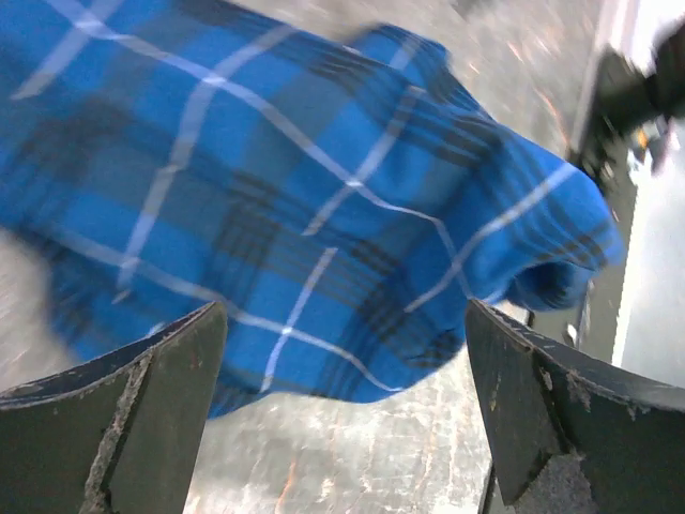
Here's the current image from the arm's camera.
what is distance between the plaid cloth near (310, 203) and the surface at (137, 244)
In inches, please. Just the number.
4.4

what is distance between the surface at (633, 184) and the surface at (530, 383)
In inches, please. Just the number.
21.6

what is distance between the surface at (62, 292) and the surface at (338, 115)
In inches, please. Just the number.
8.6

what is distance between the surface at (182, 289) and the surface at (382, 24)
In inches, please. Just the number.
13.5

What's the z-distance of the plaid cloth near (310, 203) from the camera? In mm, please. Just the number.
284

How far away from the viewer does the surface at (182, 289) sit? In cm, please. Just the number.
27.9

